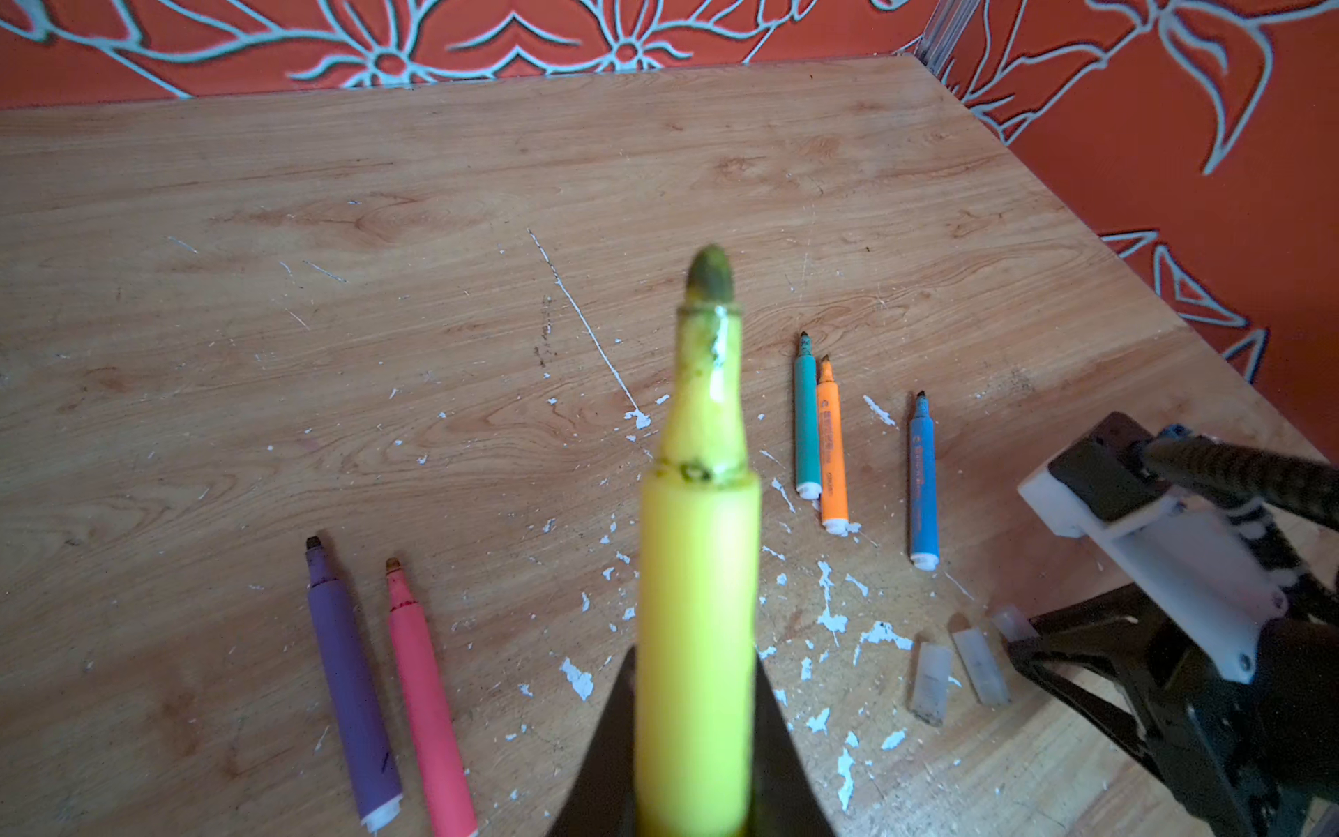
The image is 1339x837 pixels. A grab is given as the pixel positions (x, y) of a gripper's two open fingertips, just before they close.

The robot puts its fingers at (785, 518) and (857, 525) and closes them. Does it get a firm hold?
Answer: No

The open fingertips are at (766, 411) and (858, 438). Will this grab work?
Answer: Yes

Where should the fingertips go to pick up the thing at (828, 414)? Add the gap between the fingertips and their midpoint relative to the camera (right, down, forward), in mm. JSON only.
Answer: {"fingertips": [[778, 418], [847, 431]], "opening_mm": 50, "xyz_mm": [91, 14, 322]}

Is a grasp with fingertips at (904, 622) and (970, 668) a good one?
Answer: No

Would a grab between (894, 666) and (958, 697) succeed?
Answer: Yes

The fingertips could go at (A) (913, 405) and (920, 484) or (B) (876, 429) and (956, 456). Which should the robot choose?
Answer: B

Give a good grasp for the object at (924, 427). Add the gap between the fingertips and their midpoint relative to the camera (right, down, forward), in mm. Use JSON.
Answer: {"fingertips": [[893, 465], [941, 481]], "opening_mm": 35, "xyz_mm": [160, 45, 319]}

